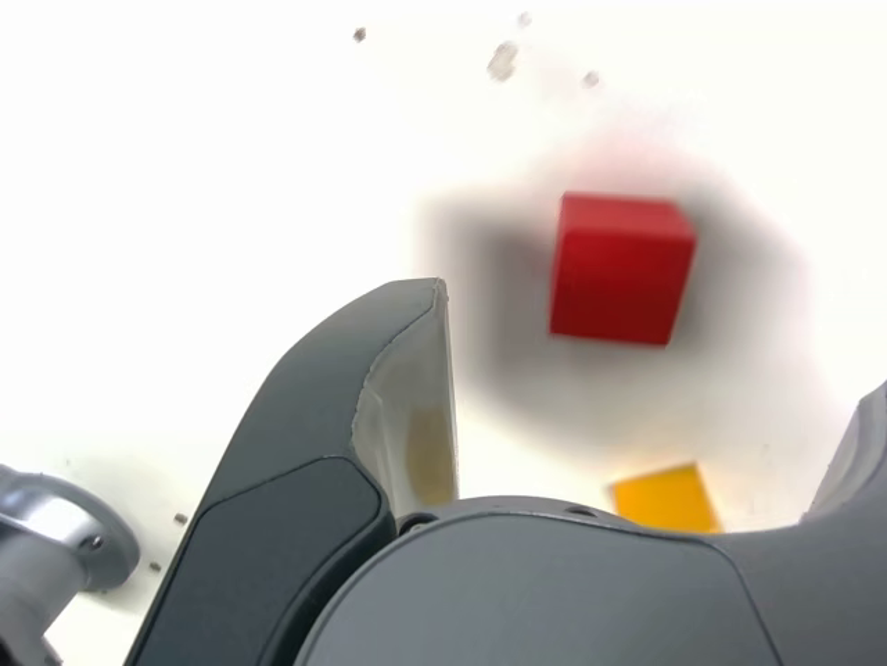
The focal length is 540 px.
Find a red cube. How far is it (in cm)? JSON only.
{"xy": [624, 257], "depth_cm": 16.8}
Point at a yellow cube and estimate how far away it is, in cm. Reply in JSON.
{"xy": [663, 500], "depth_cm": 25.3}
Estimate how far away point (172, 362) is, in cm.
27.9
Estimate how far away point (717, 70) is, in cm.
17.1
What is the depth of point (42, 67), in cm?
21.1
